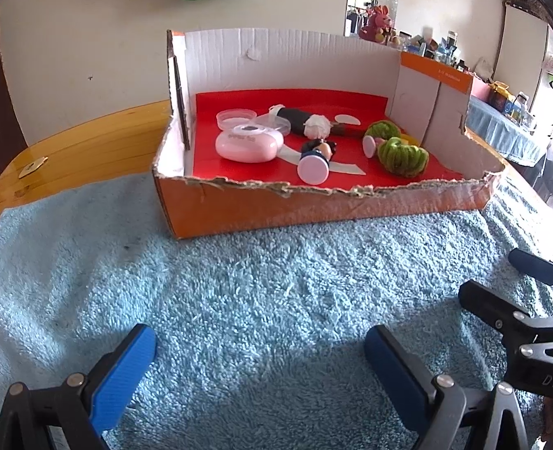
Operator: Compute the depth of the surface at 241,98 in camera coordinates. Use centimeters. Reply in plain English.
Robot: The depth of the surface at 241,98 is 27.3 centimetres.
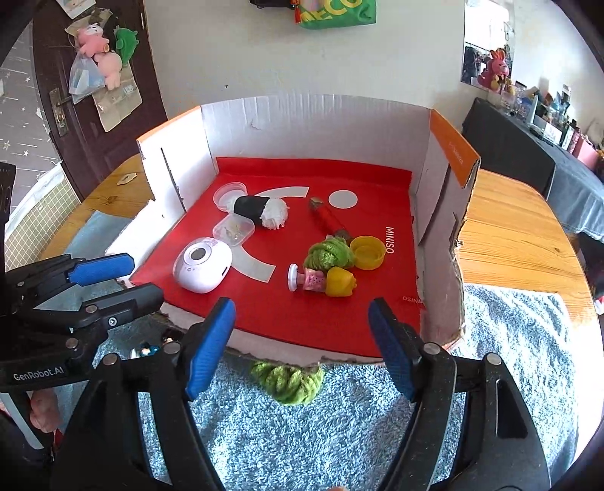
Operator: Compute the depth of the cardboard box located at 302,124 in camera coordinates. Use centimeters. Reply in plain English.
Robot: The depth of the cardboard box located at 302,124 is 24.3 centimetres.
